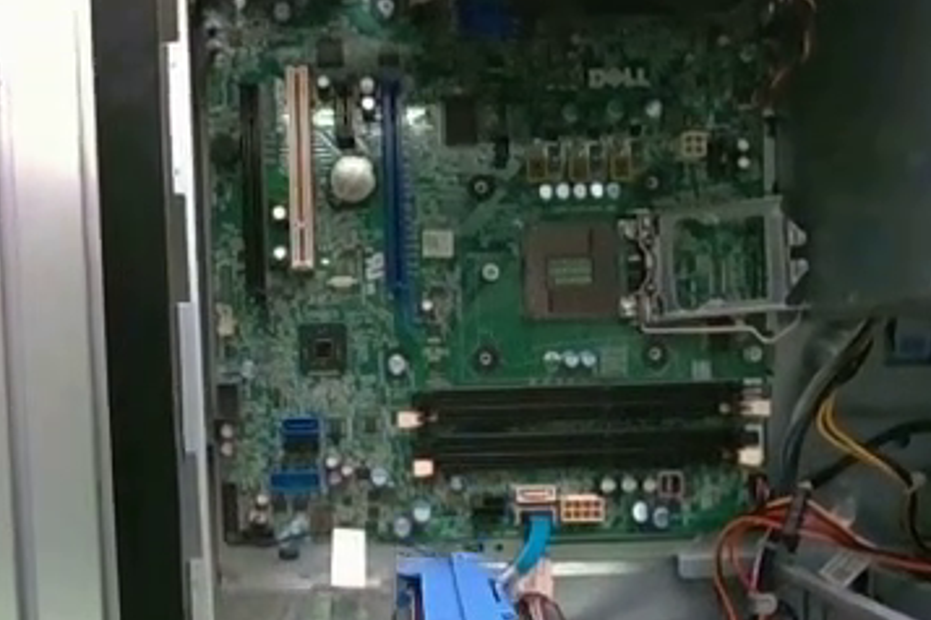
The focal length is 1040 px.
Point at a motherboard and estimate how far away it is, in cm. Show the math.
Position in the image: (502, 251)
Endpoints: (495, 25), (510, 535)
Size in the image = √((510 − 495)² + (535 − 25)²) = 510 px
Actual size ≈ 22.3 cm
Distance = focal length × actual size / size in the image = 1040 × 22.3 / 510 = 45.5 cm
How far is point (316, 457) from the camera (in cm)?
45.5
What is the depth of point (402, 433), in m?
0.456
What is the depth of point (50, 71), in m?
0.464
